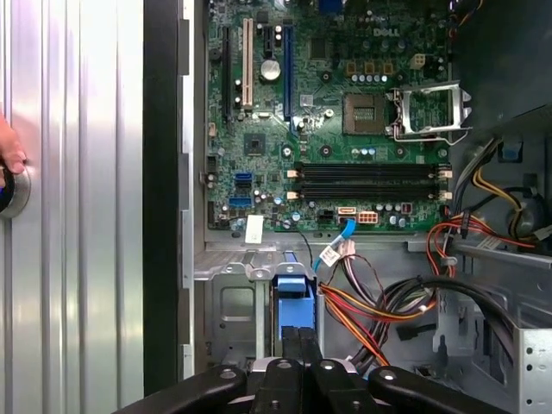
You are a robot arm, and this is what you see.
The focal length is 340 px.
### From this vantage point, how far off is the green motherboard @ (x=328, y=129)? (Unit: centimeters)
34.4

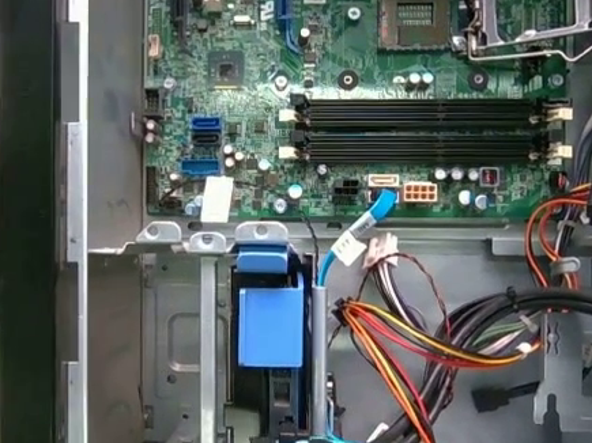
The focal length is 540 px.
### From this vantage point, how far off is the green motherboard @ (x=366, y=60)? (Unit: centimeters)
32.4

